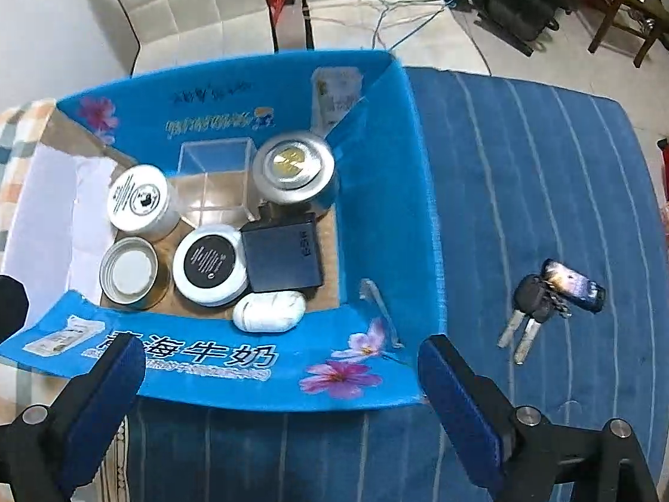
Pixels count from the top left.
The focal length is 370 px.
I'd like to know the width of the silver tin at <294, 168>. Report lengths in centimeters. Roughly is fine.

7

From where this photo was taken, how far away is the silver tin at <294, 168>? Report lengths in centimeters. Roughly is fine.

29

